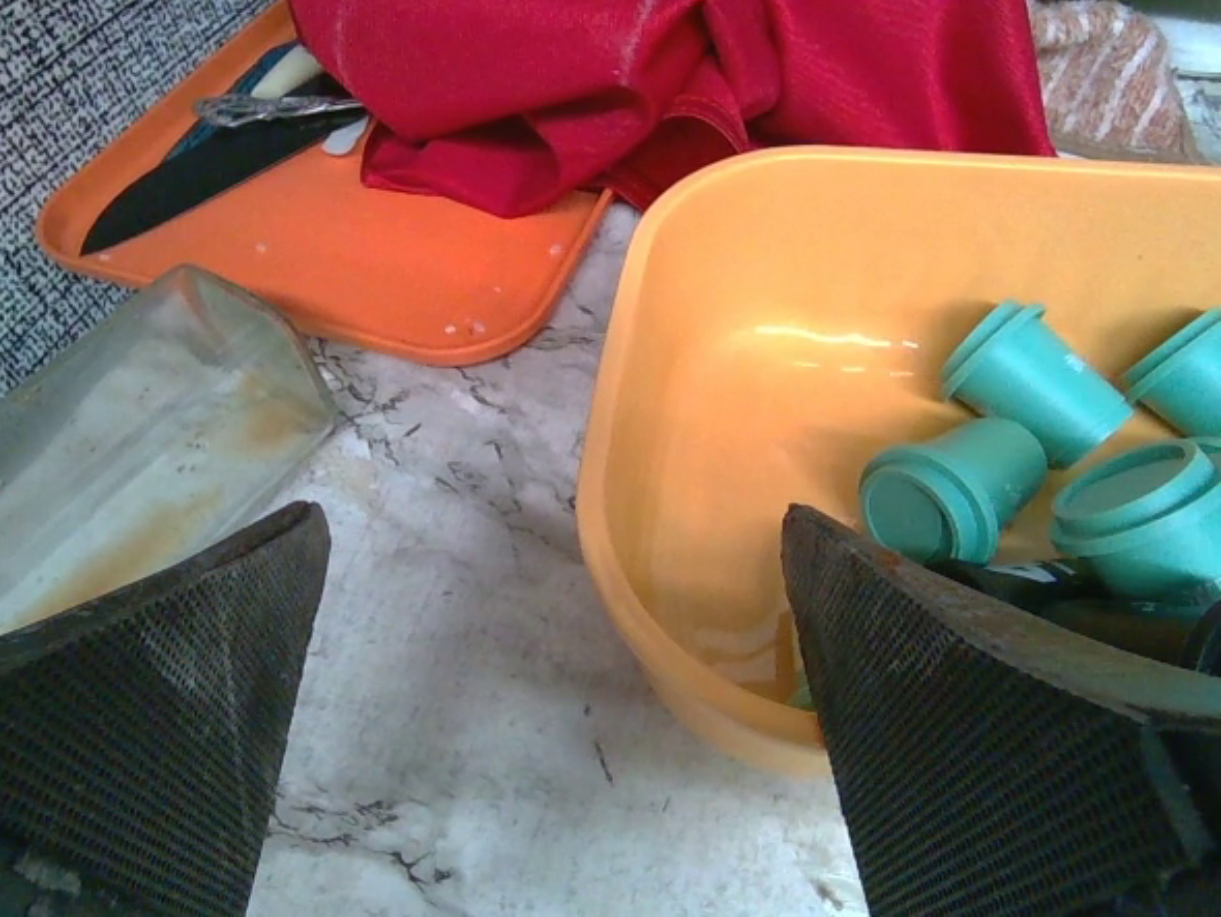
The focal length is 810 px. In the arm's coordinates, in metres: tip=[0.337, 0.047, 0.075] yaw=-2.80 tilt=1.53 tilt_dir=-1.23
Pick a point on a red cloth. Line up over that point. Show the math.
Red cloth: pixel (528, 63)
Spot straight below the gripper: (556, 667)
Gap right in the image ≈ -0.003 m
Gap up in the image ≈ 0.167 m
Image right, in the arm's axes = (cos(yaw), sin(yaw)) = (cos(-2.80), sin(-2.80)) = (-0.942, -0.335)
Image up, in the arm's axes = (-sin(yaw), cos(yaw)) = (0.335, -0.942)
Move = gap right * image right + gap up * image up = -0.003 * (-0.942, -0.335) + 0.167 * (0.335, -0.942) = (0.059, -0.156) m
Goal = tip + move = (0.337, 0.047) + (0.059, -0.156) = (0.396, -0.109) m
Distance to move = sqrt(0.059^2 + (-0.156)^2) = 0.167 m
Lined up already (within 0.02 m)? 0.167 >= 0.02, so no
